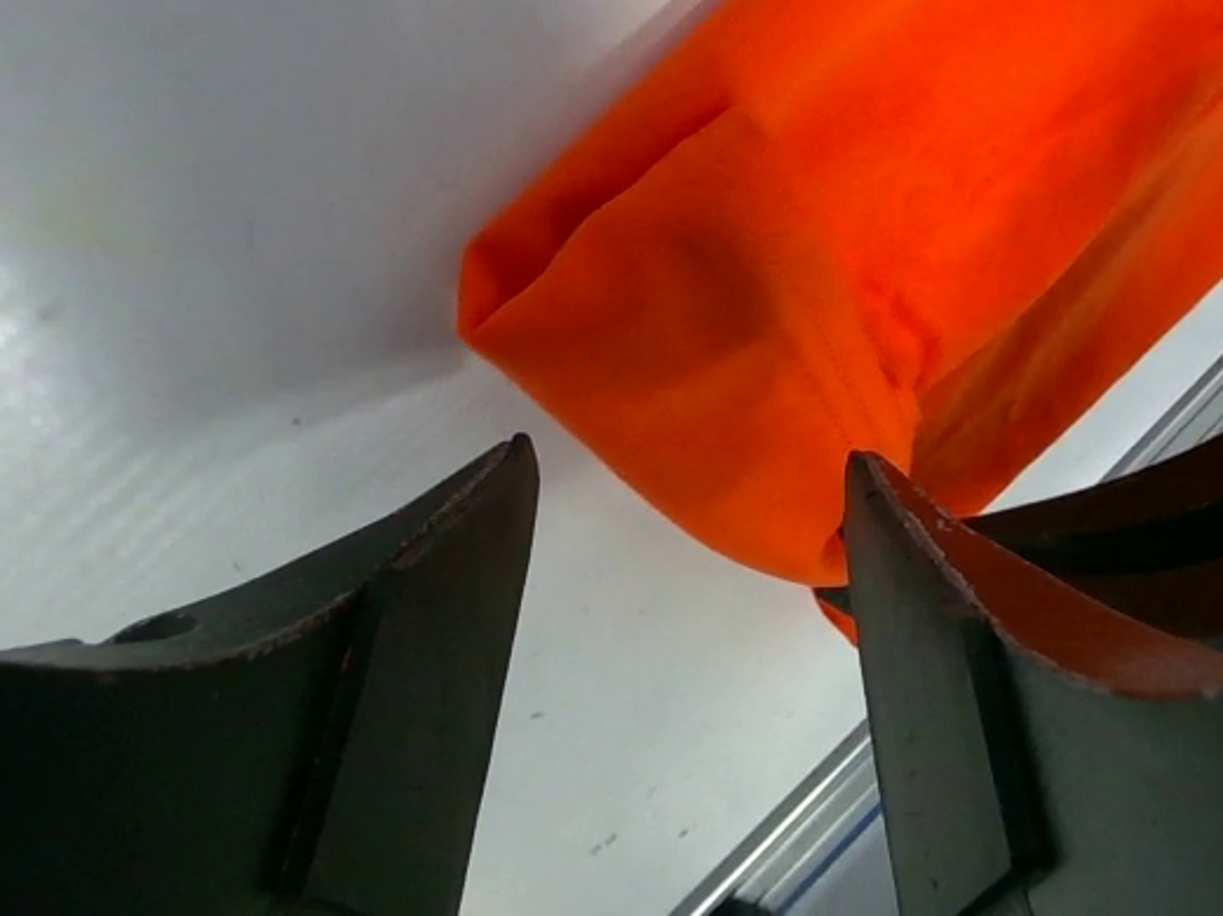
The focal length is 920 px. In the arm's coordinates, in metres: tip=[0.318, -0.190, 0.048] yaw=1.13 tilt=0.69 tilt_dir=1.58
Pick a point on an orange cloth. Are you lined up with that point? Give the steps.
Orange cloth: at (1005, 106)
Spot straight below the gripper: (614, 396)
Offset right in the image ≈ 0.111 m
Offset up in the image ≈ 0.028 m
Image right, in the arm's axes = (cos(yaw), sin(yaw)) = (cos(1.13), sin(1.13)) = (0.427, 0.904)
Image up, in the arm's axes = (-sin(yaw), cos(yaw)) = (-0.904, 0.427)
Move = offset right * image right + offset up * image up = 0.111 * (0.427, 0.904) + 0.028 * (-0.904, 0.427) = (0.022, 0.112) m
New position = tip + move = (0.318, -0.190) + (0.022, 0.112) = (0.340, -0.078) m
Length of the move = sqrt(0.022^2 + 0.112^2) = 0.114 m
Lined up (within 0.02 m)? 0.114 >= 0.02, so no
